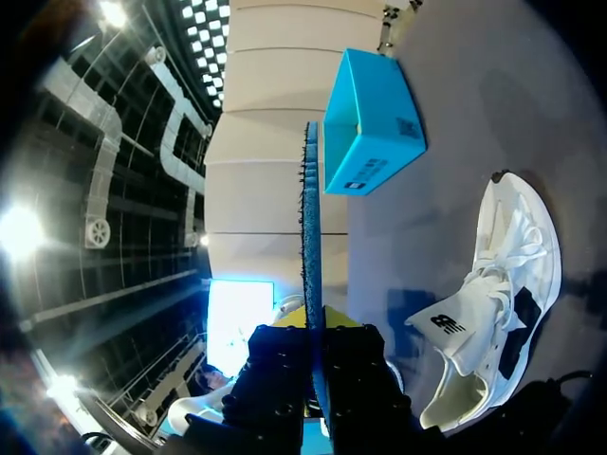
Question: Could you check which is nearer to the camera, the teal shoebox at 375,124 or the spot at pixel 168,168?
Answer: The teal shoebox at 375,124.

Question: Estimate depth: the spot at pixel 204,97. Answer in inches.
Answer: 163.4 in.

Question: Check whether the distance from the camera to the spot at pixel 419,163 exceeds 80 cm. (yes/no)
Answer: No.

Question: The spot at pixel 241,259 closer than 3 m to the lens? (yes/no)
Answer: Yes.

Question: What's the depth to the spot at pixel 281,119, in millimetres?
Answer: 1840 mm.

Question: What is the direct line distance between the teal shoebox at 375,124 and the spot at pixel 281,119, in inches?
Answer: 74.6 in.

